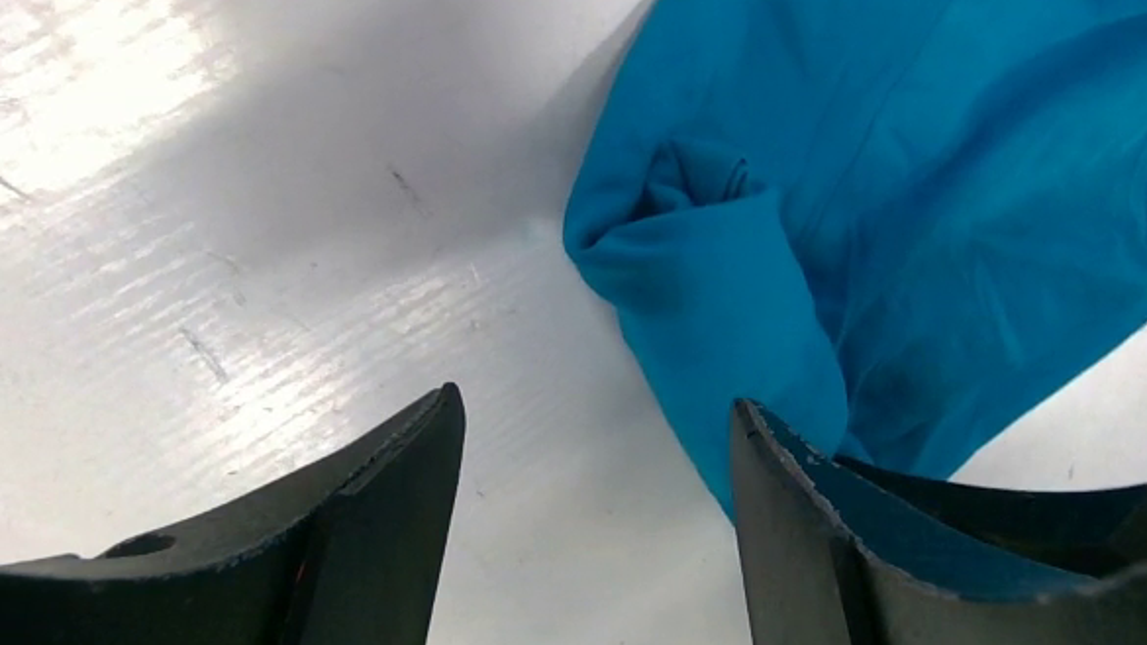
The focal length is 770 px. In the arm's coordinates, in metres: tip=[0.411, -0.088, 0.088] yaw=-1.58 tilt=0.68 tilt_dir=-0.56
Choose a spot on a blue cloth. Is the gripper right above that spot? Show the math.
Blue cloth: at (926, 138)
Spot straight below the gripper: (500, 305)
Error right in the picture ≈ 0.143 m
Error up in the picture ≈ 0.043 m
Picture right, in the arm's axes = (cos(yaw), sin(yaw)) = (cos(-1.58), sin(-1.58)) = (-0.009, -1.000)
Picture up, in the arm's axes = (-sin(yaw), cos(yaw)) = (1.000, -0.009)
Move = error right · picture right + error up · picture up = 0.143 · (-0.009, -1.000) + 0.043 · (1.000, -0.009) = (0.042, -0.143) m
Target = tip + move = (0.411, -0.088) + (0.042, -0.143) = (0.453, -0.231) m
Length of the move = √(0.042² + (-0.143)²) = 0.149 m
Lined up (within 0.02 m)? 0.149 ≥ 0.02, so no
